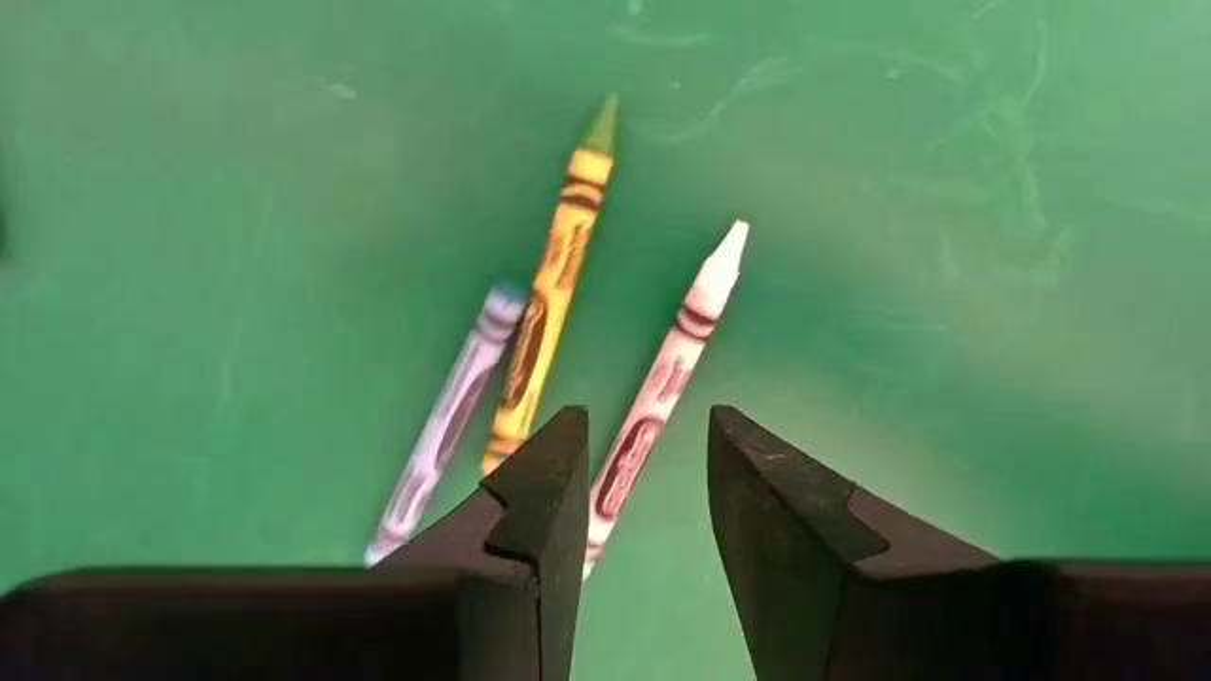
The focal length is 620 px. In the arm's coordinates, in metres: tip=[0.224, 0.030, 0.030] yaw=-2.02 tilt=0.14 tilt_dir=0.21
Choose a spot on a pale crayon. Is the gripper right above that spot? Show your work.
Pale crayon: at (666, 405)
Going straight down, the gripper lands at: (661, 382)
Gap right in the picture ~ 0.001 m
Gap up in the picture ~ -0.005 m
Picture right, in the arm's axes = (cos(yaw), sin(yaw)) = (cos(-2.02), sin(-2.02)) = (-0.434, -0.901)
Picture up, in the arm's axes = (-sin(yaw), cos(yaw)) = (0.901, -0.434)
Move = gap right * picture right + gap up * picture up = 0.001 * (-0.434, -0.901) + (-0.005) * (0.901, -0.434) = (-0.005, 0.001) m
Goal = tip + move = (0.224, 0.030) + (-0.005, 0.001) = (0.219, 0.031) m
Length of the move = sqrt((-0.005)**2 + 0.001**2) = 0.005 m
Lined up (within 0.02 m)? 0.005 < 0.02, so yes
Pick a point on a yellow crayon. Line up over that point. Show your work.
Yellow crayon: at (553, 284)
Going straight down, the gripper lands at: (661, 382)
Gap right in the picture ~ -0.023 m
Gap up in the picture ~ 0.023 m
Picture right, in the arm's axes = (cos(yaw), sin(yaw)) = (cos(-2.02), sin(-2.02)) = (-0.434, -0.901)
Picture up, in the arm's axes = (-sin(yaw), cos(yaw)) = (0.901, -0.434)
Move = gap right * picture right + gap up * picture up = -0.023 * (-0.434, -0.901) + 0.023 * (0.901, -0.434) = (0.031, 0.011) m
Goal = tip + move = (0.224, 0.030) + (0.031, 0.011) = (0.255, 0.041) m
Length of the move = sqrt(0.031**2 + 0.011**2) = 0.033 m
Already lined up (within 0.02 m)? 0.033 >= 0.02, so no
